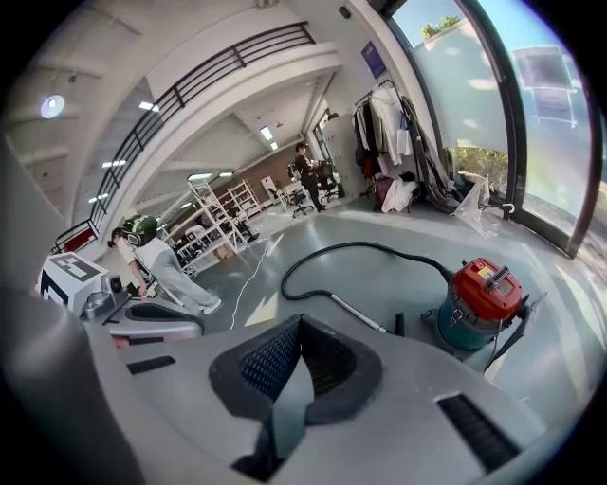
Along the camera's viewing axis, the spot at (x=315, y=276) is 134cm out.
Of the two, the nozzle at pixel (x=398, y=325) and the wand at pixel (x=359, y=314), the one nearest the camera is the nozzle.
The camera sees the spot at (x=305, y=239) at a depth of 209cm.
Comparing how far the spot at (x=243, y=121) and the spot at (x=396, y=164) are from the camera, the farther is the spot at (x=243, y=121).
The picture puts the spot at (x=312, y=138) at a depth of 534cm.
